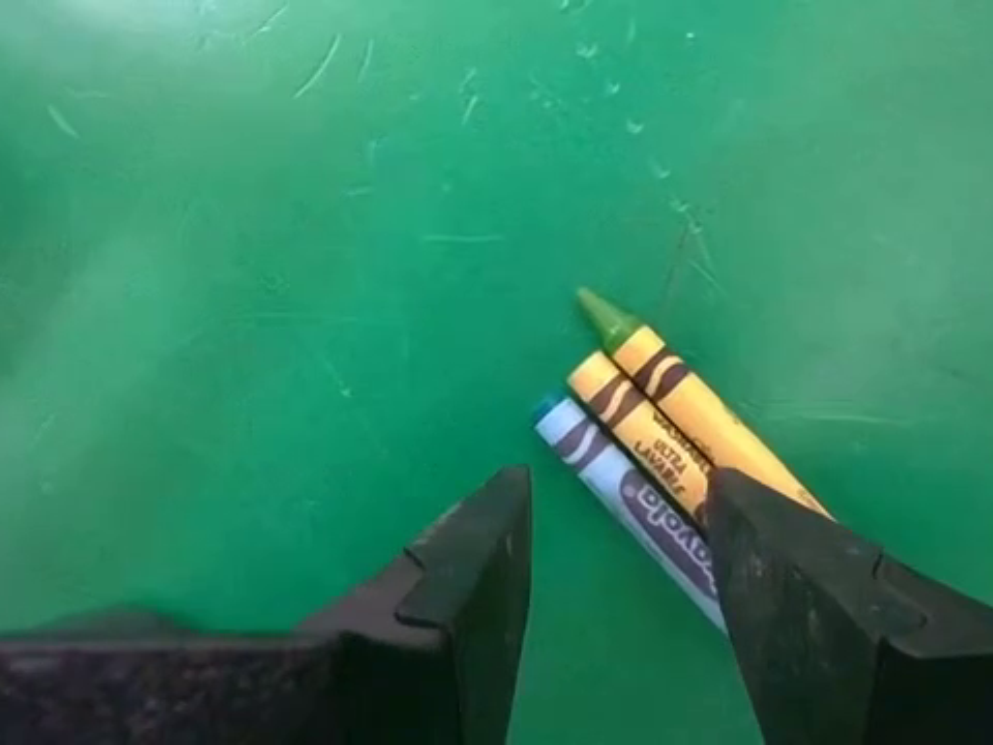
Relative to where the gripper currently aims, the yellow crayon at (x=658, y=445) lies 0.7 cm to the right and 0.5 cm up.
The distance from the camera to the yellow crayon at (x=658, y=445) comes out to 11.5 cm.
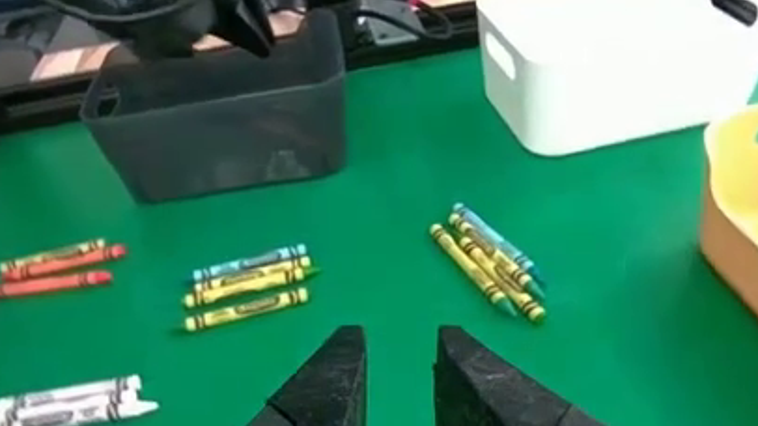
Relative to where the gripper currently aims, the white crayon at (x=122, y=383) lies 14.3 cm to the left and 13.3 cm down.
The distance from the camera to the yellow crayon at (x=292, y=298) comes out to 38.4 cm.
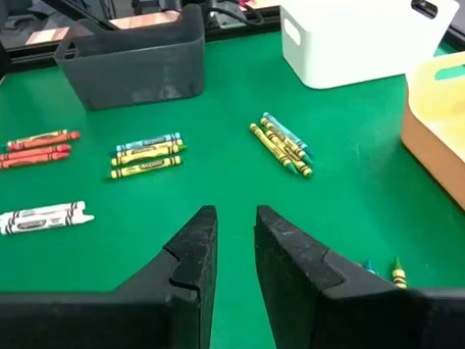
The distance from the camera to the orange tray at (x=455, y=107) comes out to 36.1 cm.
